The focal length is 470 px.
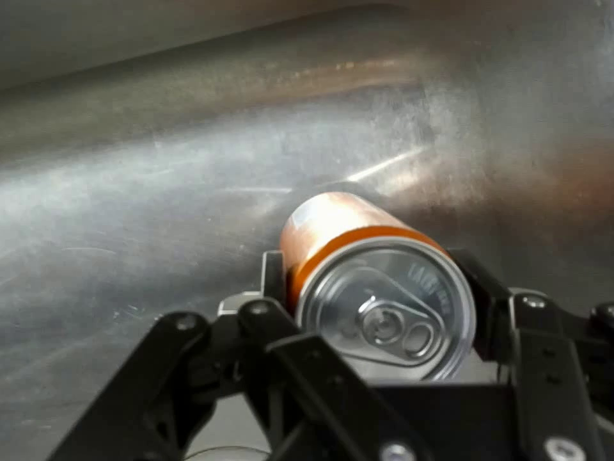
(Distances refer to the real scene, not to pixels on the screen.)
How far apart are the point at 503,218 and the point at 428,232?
0.112 ft

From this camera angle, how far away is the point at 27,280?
0.231 metres

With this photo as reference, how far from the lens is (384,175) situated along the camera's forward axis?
0.756 ft

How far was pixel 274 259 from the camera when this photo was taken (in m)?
0.156

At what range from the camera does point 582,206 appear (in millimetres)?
166

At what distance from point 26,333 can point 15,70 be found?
13.2 centimetres

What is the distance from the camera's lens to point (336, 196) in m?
0.207

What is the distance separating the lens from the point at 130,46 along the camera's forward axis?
0.196m

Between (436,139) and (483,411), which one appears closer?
(483,411)

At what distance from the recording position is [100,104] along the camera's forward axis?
0.215m

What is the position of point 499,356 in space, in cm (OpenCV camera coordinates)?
(5.2, 3.5, 13.2)

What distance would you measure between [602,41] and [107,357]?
0.246 metres

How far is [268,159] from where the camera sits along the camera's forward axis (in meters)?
0.226

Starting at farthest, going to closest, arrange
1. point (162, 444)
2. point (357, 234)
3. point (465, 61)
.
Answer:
point (465, 61), point (357, 234), point (162, 444)

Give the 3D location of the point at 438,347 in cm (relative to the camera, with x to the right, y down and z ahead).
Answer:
(3.7, 3.3, 13.7)

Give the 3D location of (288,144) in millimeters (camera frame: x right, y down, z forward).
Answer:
(-9, -41, 225)

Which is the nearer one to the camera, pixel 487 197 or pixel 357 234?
pixel 357 234

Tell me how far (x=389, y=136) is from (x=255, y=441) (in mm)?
178

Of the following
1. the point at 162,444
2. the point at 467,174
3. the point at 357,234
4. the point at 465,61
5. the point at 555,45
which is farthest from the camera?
the point at 467,174

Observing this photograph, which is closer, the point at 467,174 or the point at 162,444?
the point at 162,444

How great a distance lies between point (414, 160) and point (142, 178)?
13.2cm

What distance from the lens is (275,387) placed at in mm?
102

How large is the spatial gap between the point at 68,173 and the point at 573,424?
22.2 cm
